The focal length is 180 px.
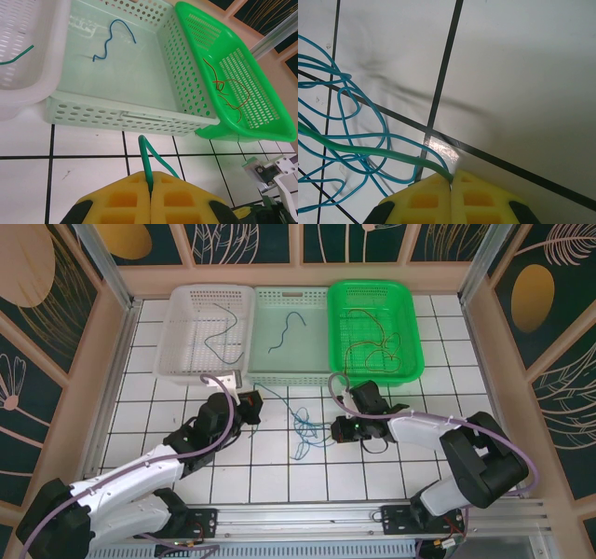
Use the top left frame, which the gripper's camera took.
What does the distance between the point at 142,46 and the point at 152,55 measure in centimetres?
3.2

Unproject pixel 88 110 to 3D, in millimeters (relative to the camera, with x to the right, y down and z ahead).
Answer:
(-70, -3, 216)

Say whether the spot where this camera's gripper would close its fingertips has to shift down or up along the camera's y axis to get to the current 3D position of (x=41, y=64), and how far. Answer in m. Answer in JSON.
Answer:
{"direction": "up", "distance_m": 0.081}

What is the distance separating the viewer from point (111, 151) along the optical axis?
0.26 meters

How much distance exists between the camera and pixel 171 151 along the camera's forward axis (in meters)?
0.32

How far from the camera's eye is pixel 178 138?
1.130 ft

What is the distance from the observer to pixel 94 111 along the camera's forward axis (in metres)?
0.22

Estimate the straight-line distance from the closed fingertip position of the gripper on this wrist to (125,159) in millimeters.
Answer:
180

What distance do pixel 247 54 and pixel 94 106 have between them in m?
0.50

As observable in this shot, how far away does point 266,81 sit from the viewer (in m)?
0.47

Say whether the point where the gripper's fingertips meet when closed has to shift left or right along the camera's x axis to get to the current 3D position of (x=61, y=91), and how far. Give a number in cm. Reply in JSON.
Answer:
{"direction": "left", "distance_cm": 8.5}

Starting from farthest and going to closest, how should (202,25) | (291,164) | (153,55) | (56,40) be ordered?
(202,25), (153,55), (291,164), (56,40)

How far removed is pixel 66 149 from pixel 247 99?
434 mm

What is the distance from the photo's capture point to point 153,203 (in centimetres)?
6.2

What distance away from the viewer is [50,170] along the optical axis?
21.2cm

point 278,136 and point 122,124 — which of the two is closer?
point 122,124

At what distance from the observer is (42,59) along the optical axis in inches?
7.11

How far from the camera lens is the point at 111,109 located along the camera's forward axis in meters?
0.20

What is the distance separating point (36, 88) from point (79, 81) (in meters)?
0.15

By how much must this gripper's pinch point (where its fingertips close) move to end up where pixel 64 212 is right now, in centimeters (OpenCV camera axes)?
(-9.2, 7.4, 10.5)

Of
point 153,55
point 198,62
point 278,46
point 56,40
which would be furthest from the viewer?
point 278,46

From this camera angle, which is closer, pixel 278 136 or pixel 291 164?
pixel 291 164

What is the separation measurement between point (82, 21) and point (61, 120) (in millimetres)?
239

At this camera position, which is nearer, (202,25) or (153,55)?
(153,55)

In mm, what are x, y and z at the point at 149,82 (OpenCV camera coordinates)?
(3, -63, 382)

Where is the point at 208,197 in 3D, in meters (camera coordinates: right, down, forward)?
(0.022, 0.030, 0.065)

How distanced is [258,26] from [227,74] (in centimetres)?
28.4
